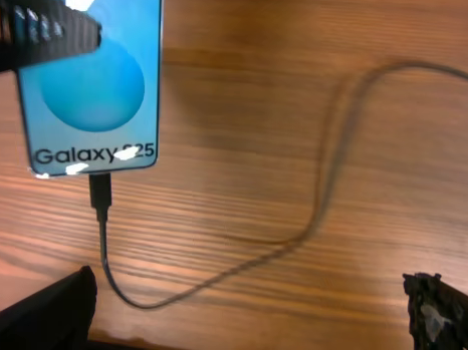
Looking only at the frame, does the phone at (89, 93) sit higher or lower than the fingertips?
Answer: Higher
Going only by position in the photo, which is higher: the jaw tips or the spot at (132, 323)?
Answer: The jaw tips
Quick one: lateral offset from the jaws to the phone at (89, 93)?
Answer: Left: 8.7 cm
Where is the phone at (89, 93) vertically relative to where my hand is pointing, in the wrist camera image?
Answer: Up: 3.6 cm
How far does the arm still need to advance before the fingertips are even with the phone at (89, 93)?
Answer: 10.1 cm
